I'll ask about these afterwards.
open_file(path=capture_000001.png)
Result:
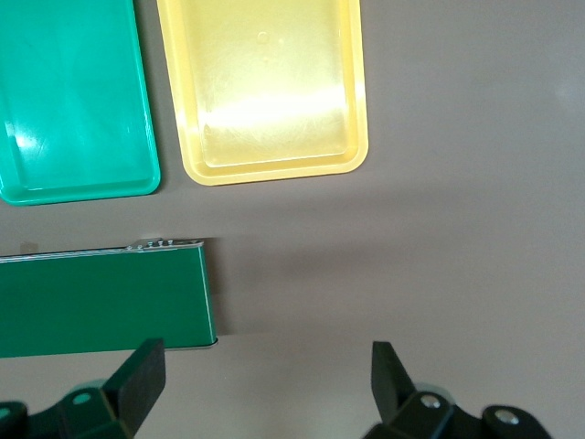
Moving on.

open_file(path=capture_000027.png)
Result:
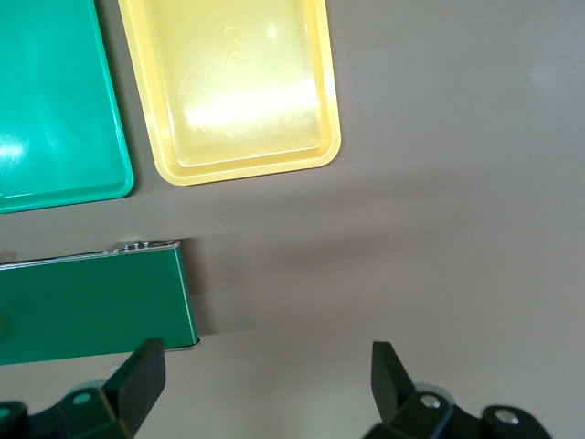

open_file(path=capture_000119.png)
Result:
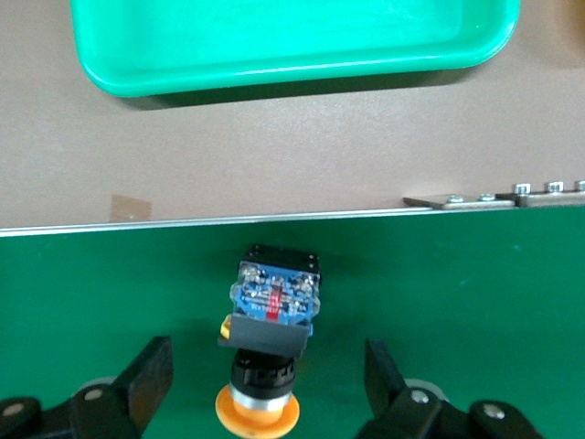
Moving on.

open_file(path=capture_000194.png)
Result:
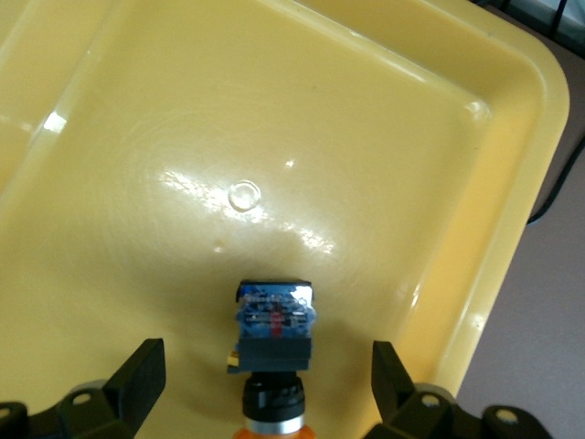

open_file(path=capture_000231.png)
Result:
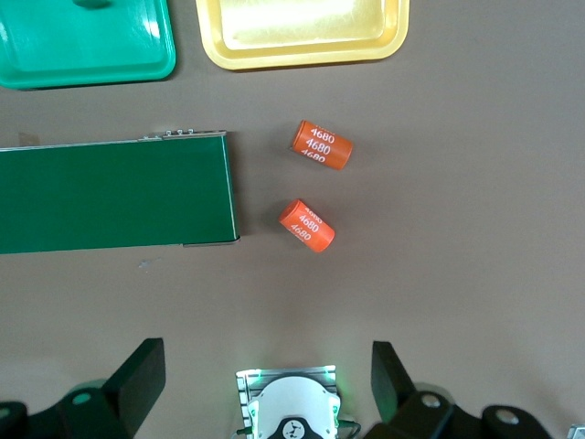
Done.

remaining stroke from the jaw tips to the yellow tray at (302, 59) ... 33.1 centimeters
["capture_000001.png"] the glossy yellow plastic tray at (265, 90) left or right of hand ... Left
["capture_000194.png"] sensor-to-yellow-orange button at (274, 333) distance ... 16.0 centimeters
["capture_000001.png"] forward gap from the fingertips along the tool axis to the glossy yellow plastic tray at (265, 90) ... 37.2 centimeters
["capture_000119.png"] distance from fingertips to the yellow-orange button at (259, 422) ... 3.0 centimeters
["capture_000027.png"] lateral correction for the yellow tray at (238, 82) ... Left
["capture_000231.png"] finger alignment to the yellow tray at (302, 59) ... 2.4 centimeters to the right; 23.6 centimeters up
